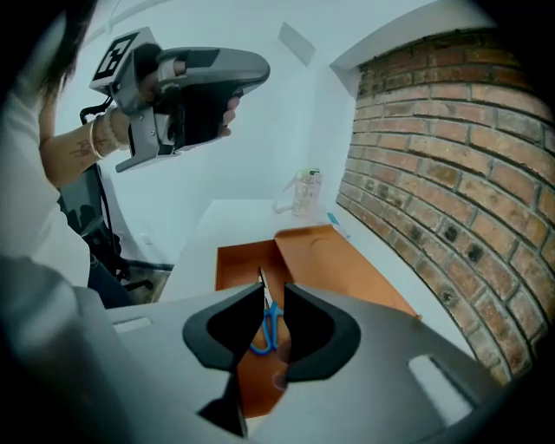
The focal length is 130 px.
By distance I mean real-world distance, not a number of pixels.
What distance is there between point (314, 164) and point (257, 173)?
0.863 feet

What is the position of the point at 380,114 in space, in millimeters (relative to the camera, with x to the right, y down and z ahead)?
(381, -387, 326)

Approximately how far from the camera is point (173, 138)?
110 millimetres

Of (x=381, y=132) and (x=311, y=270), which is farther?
(x=381, y=132)

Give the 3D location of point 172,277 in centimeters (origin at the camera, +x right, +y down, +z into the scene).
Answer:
(-21.0, 11.7, 20.7)

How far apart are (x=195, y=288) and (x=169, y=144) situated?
0.23m

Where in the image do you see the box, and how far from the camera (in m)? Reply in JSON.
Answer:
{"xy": [235, 264], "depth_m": 0.256}

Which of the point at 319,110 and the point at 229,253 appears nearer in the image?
the point at 229,253

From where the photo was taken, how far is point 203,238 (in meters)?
0.32

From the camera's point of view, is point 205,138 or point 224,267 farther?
point 224,267

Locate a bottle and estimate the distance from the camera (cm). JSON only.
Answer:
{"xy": [305, 193], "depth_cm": 42.2}

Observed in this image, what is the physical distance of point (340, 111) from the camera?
1.485 feet

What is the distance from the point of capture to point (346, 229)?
0.43 metres

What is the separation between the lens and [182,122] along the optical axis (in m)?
0.10

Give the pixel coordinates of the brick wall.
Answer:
[451, 174]

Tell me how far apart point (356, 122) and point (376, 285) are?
25.22 inches

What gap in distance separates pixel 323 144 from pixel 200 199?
0.64 meters

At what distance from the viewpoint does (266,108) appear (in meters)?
0.45

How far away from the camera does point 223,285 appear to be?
20.7 centimetres

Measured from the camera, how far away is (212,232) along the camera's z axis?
0.35 metres
